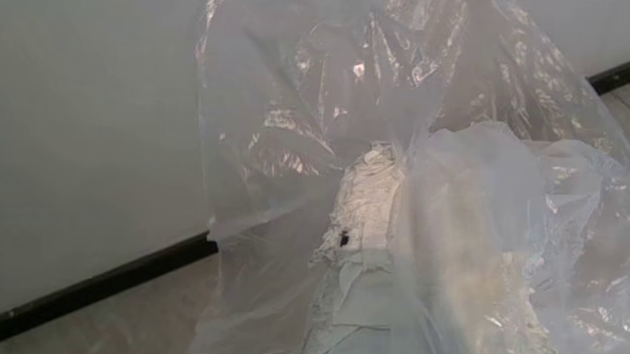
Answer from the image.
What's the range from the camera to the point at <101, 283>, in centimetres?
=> 85.0 cm
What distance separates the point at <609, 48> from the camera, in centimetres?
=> 91.5 cm
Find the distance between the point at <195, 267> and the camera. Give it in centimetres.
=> 88.0 cm
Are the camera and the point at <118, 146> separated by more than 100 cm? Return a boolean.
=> false
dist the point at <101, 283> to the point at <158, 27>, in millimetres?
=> 417 mm
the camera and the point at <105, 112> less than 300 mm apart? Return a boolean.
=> false
